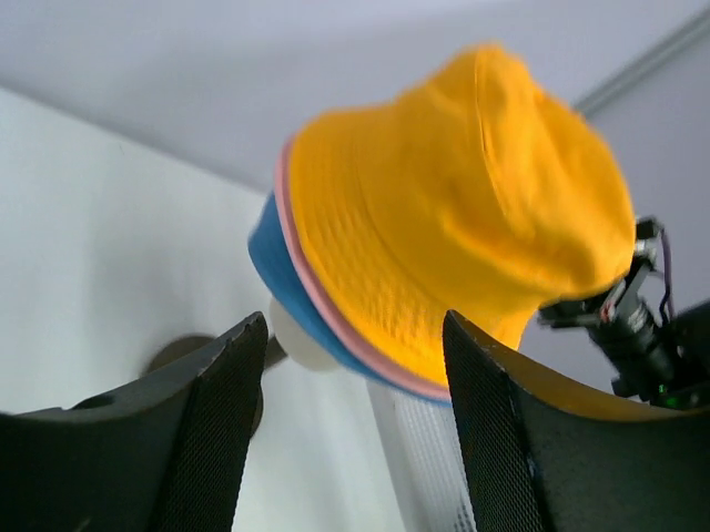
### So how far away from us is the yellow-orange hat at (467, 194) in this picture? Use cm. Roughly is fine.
23 cm

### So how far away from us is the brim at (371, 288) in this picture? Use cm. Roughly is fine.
27 cm

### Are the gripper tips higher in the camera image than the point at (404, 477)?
yes

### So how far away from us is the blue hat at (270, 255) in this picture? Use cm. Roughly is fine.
28 cm

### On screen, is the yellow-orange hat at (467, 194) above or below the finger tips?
above

